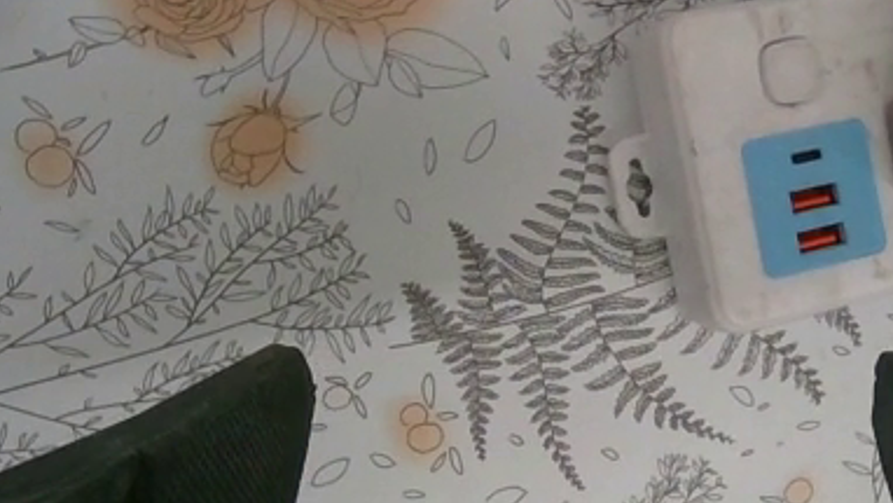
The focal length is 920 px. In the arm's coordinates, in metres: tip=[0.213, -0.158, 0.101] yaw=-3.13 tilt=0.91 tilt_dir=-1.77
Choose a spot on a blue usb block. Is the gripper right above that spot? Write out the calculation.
Blue usb block: at (810, 178)
Spot straight below the gripper: (502, 330)
Error right in the picture ≈ 0.070 m
Error up in the picture ≈ 0.038 m
Picture right, in the arm's axes = (cos(yaw), sin(yaw)) = (cos(-3.13), sin(-3.13)) = (-1.000, -0.012)
Picture up, in the arm's axes = (-sin(yaw), cos(yaw)) = (0.012, -1.000)
Move = error right × picture right + error up × picture up = 0.070 × (-1.000, -0.012) + 0.038 × (0.012, -1.000) = (-0.070, -0.039) m
Target = tip + move = (0.213, -0.158) + (-0.070, -0.039) = (0.143, -0.197) m
Distance to move = √((-0.070)² + (-0.039)²) = 0.080 m
Lined up (within 0.02 m)? 0.080 ≥ 0.02, so no
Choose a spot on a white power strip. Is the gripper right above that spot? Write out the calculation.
White power strip: at (732, 76)
Spot straight below the gripper: (502, 330)
Error right in the picture ≈ 0.050 m
Error up in the picture ≈ 0.061 m
Picture right, in the arm's axes = (cos(yaw), sin(yaw)) = (cos(-3.13), sin(-3.13)) = (-1.000, -0.012)
Picture up, in the arm's axes = (-sin(yaw), cos(yaw)) = (0.012, -1.000)
Move = error right × picture right + error up × picture up = 0.050 × (-1.000, -0.012) + 0.061 × (0.012, -1.000) = (-0.049, -0.062) m
Target = tip + move = (0.213, -0.158) + (-0.049, -0.062) = (0.164, -0.220) m
Distance to move = √((-0.049)² + (-0.062)²) = 0.079 m
Lined up (within 0.02 m)? 0.079 ≥ 0.02, so no
